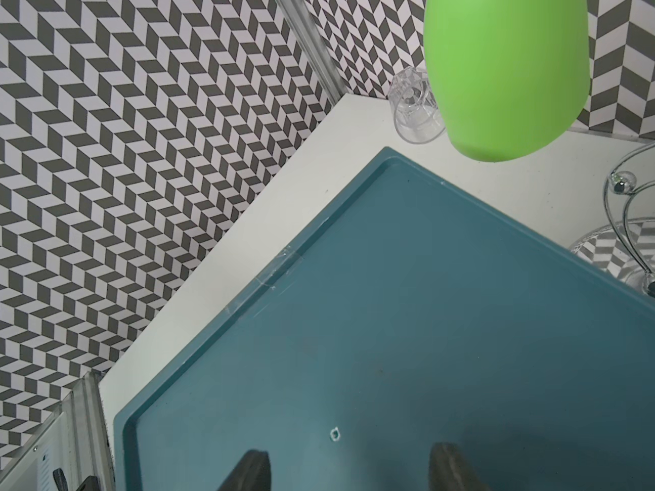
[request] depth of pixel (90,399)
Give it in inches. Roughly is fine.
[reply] 25 inches.
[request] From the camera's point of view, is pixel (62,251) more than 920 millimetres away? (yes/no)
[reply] No.
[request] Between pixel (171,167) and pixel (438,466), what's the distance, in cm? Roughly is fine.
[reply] 69 centimetres.
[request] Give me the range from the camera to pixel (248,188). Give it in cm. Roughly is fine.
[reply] 78 centimetres.
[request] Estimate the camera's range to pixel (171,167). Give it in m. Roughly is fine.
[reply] 0.66 metres.
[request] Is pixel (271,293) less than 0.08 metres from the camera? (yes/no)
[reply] No.
